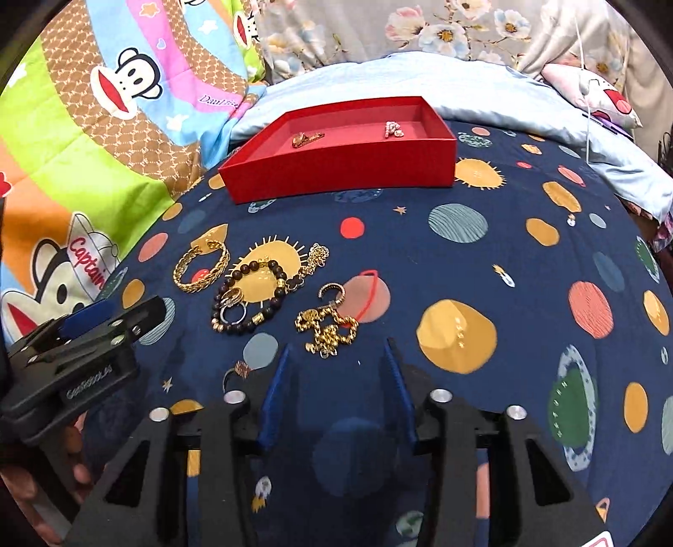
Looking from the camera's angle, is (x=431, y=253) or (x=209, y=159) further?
(x=209, y=159)

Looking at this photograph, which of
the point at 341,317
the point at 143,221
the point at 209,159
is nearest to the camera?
the point at 341,317

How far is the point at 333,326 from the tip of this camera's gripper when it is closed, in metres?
0.028

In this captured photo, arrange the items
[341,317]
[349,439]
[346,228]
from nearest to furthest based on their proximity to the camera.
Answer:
[349,439] → [341,317] → [346,228]

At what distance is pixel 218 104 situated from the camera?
48.6 centimetres

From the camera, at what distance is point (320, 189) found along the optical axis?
0.249m

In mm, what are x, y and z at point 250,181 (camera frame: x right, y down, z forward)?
(-93, -107, 250)

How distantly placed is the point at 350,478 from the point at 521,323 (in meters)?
0.131

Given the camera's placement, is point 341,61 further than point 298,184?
Yes

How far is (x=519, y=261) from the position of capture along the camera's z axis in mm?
158

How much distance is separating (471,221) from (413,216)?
1.95 inches

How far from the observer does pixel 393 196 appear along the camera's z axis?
227 millimetres

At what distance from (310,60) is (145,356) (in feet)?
4.287

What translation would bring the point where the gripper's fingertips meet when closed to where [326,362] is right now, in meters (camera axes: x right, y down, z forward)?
(-0.008, 0.008, 0.014)

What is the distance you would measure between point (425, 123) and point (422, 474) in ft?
1.365

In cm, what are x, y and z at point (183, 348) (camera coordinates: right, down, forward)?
(-11.5, 4.8, 16.5)

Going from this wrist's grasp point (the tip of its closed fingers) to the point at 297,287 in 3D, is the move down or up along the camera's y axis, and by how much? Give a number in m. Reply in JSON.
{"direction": "up", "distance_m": 0.034}

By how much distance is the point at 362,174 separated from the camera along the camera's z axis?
0.752 feet

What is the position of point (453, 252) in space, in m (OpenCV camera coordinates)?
(0.084, -0.022, 0.175)

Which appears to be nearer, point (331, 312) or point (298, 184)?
point (331, 312)

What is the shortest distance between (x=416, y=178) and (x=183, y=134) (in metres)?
0.491

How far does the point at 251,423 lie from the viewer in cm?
6.9

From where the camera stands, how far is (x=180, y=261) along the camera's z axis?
225mm

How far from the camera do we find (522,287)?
5.70 inches

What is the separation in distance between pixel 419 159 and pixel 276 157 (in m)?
0.133

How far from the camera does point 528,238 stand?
0.556 ft

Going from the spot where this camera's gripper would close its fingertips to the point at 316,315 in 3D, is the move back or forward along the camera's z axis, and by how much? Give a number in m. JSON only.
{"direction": "forward", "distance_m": 0.035}
